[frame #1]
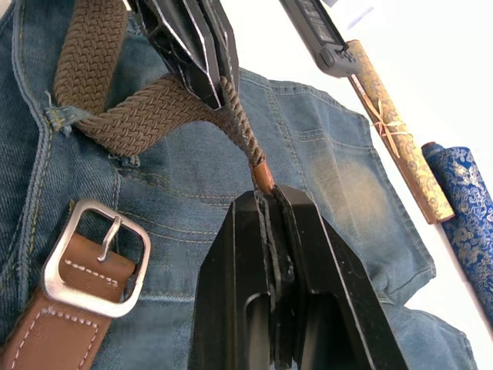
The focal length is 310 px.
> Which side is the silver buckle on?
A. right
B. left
B
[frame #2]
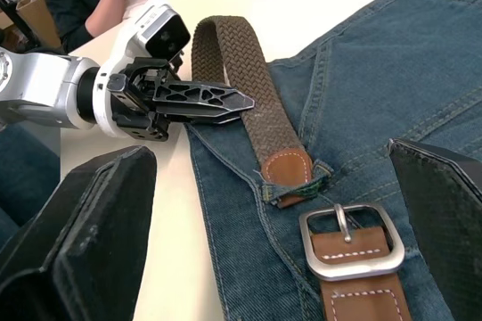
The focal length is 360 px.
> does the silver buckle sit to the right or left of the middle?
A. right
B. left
A
